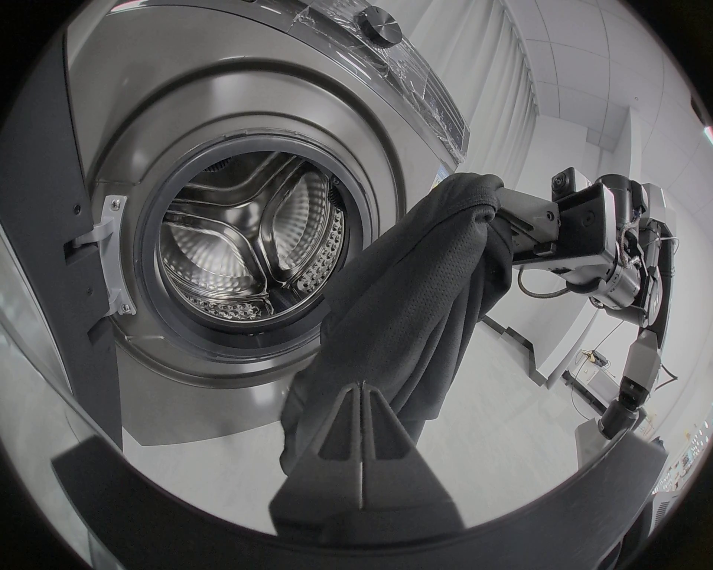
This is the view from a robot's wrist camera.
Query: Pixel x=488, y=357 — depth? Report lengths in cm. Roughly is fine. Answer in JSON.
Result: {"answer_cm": 135}
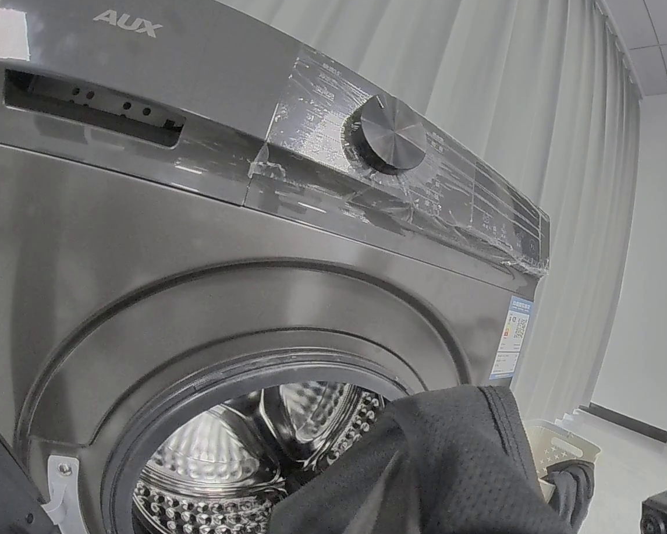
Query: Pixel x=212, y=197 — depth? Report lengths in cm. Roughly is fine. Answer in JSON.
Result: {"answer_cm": 20}
